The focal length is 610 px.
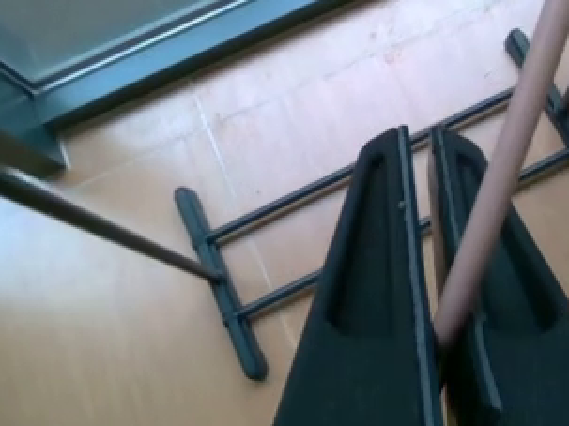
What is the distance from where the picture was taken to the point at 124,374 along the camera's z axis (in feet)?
3.981

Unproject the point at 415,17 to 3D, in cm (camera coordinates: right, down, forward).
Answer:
(27.6, -41.9, 126.0)

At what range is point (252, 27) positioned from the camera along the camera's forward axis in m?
1.281

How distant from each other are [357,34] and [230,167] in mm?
390

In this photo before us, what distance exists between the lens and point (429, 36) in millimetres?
1243

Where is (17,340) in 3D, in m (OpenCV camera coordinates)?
(-0.511, 0.243, 1.280)

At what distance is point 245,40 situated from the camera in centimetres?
129.9

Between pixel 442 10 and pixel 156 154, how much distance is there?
0.672 meters

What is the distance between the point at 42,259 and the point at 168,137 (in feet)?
1.137

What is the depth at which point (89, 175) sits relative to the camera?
1.327 m

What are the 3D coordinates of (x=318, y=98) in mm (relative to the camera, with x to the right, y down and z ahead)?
(68, -240, 1260)

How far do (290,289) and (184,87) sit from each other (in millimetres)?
498

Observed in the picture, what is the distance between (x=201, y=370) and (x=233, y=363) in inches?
2.41

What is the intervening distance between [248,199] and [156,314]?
0.278 metres

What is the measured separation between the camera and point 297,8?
127.4 centimetres

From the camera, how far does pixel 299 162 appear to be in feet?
4.046

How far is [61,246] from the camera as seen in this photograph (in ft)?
4.288

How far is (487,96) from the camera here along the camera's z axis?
118.0 cm
